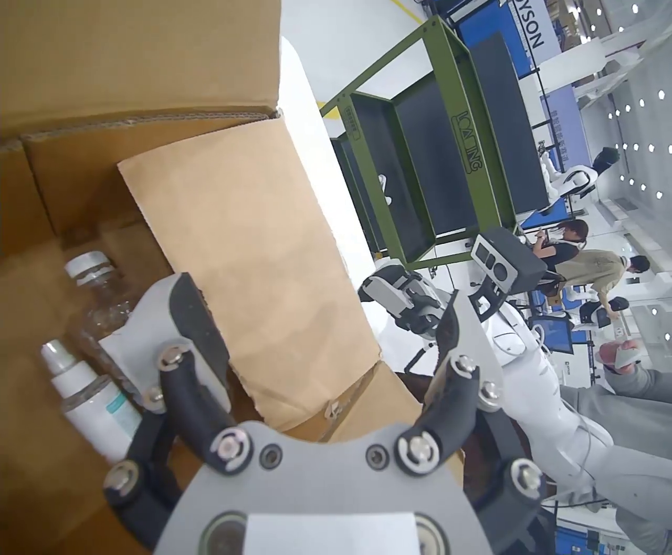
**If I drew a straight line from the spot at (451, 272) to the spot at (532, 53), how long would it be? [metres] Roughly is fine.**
3.56

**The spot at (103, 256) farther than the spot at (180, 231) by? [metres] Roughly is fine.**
0.04

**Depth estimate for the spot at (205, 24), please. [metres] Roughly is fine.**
0.12

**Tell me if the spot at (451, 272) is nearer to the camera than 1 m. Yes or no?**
No.

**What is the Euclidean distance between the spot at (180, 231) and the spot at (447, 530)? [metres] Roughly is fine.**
0.19

